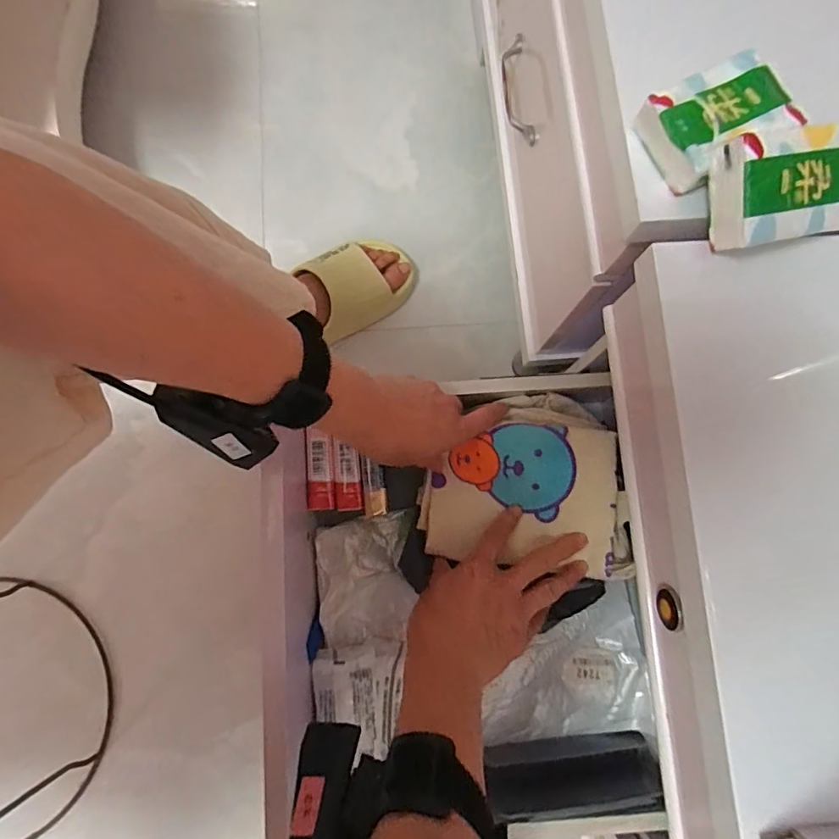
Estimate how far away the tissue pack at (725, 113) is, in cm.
28.8
